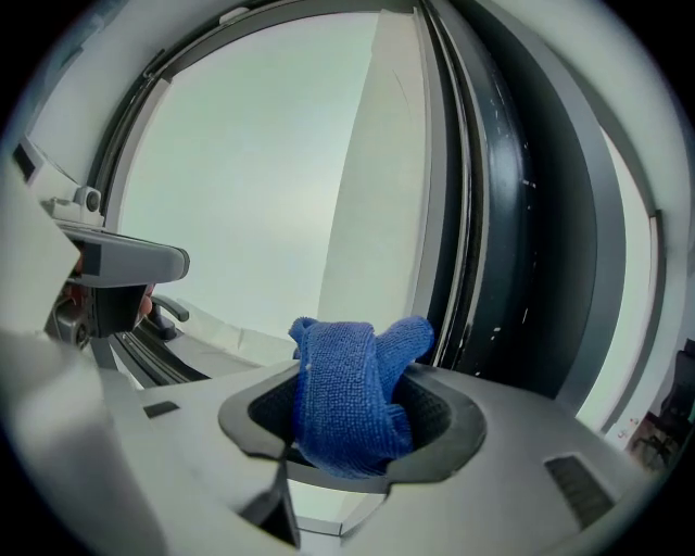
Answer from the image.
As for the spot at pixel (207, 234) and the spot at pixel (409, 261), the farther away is the spot at pixel (207, 234).
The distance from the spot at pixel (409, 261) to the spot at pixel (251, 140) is 27.0 cm.
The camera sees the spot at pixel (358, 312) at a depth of 16.9 cm.
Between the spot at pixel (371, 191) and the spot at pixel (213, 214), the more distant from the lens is the spot at pixel (213, 214).
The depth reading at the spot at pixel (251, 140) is 17.4 cm.
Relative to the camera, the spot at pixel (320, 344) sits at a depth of 8.6 cm.
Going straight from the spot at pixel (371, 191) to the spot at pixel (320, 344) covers 15.0 cm.
